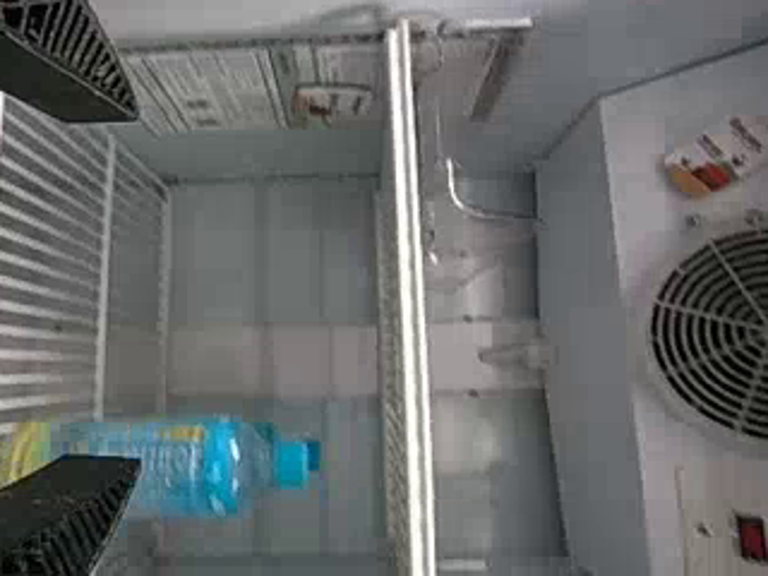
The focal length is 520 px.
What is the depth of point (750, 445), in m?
0.379
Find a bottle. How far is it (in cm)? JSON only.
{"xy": [217, 459], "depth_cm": 33.5}
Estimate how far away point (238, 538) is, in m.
0.652
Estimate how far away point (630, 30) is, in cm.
38.4
